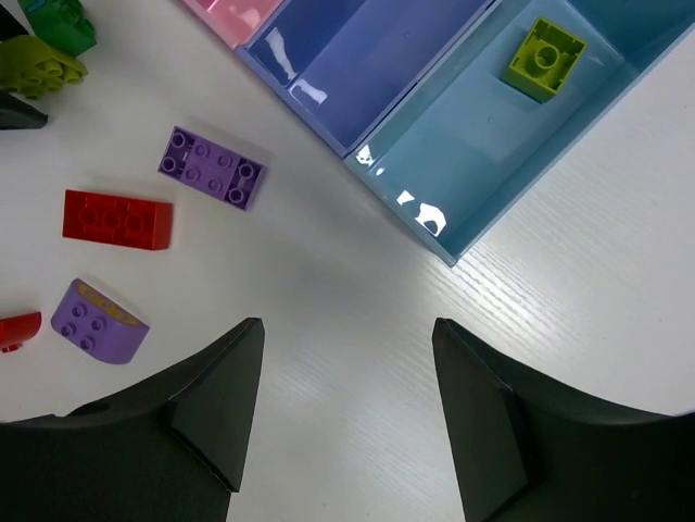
Operator: For pixel <402, 153> and pixel <199, 438>, whose distance to the camera is larger?
Robot: Pixel <402, 153>
Operator: Find the distance between pixel <632, 400> and the camera. Use metres.
Robot: 0.275 m
Operator: So how far away from us is pixel <299, 446> in this picture, in metres?
Robot: 0.298 m
Operator: Camera distance of pixel <463, 146>, in metres?
Robot: 0.268 m
